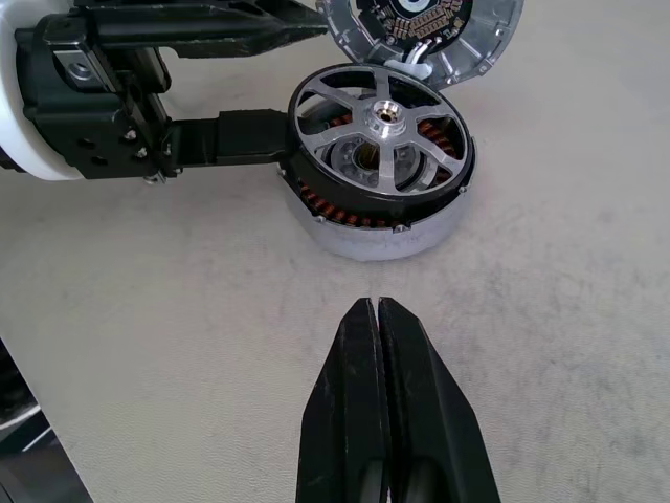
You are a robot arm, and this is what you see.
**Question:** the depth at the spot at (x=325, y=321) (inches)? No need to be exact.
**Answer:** 7 in.

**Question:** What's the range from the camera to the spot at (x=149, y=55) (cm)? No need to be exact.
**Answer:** 15 cm.

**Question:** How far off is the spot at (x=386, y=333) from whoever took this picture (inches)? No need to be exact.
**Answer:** 3 in.

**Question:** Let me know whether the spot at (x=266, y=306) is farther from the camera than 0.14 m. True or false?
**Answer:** True.

